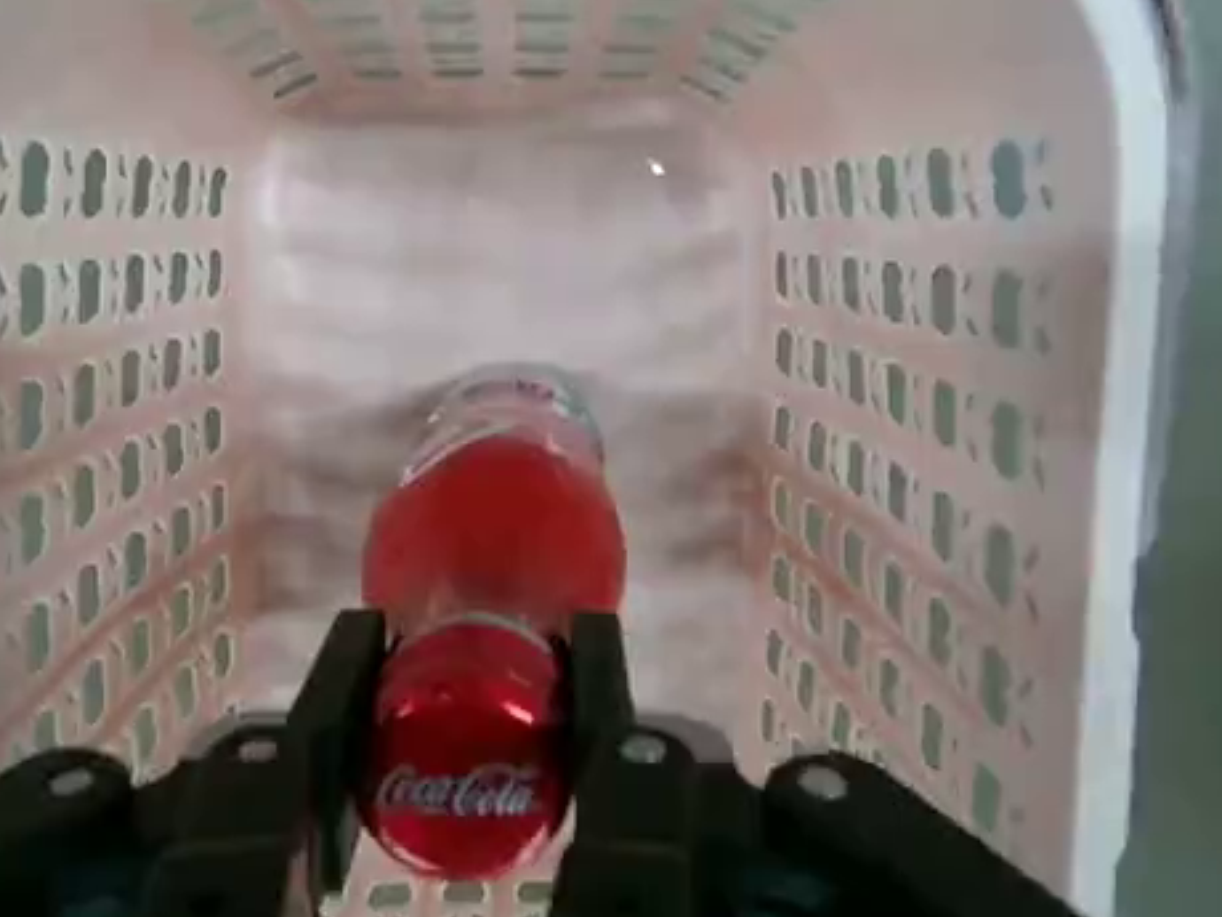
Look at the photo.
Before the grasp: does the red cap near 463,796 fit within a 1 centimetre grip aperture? no
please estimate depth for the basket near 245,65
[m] 0.243 metres
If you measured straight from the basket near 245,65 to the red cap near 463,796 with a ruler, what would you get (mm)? 181 millimetres
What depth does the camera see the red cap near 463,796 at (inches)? 4.7 inches
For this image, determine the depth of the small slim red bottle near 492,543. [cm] 16.7 centimetres
